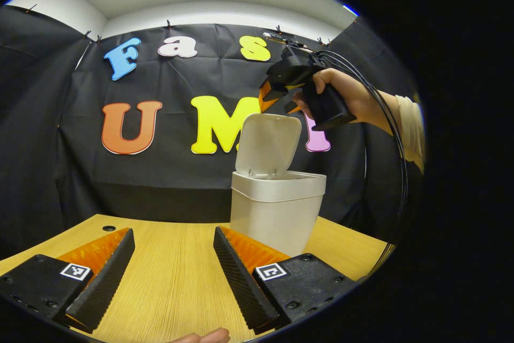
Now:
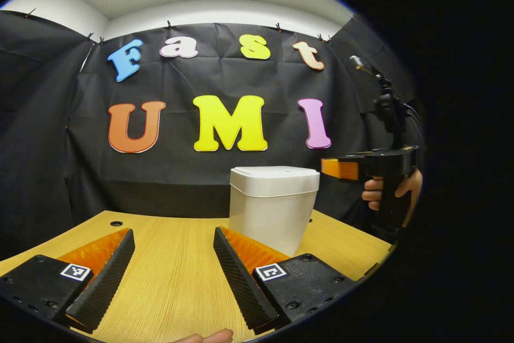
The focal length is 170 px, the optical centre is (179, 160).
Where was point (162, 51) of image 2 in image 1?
[160, 50]
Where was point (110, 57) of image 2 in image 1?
[106, 56]
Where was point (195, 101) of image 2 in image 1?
[193, 102]
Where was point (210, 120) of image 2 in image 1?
[208, 122]
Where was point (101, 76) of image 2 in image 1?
[97, 74]
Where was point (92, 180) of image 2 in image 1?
[84, 181]
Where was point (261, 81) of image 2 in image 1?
[260, 83]
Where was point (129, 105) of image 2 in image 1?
[124, 104]
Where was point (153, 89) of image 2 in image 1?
[150, 88]
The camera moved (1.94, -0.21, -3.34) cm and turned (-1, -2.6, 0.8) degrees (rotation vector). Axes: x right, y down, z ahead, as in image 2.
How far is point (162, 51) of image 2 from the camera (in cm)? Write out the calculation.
Same point in image 1: (160, 50)
Lens distortion: too large to triangulate
Estimated depth: about 88.4 cm
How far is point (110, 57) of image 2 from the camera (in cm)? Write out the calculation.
Same point in image 1: (106, 56)
Lens distortion: too large to triangulate
Estimated depth: about 93.8 cm
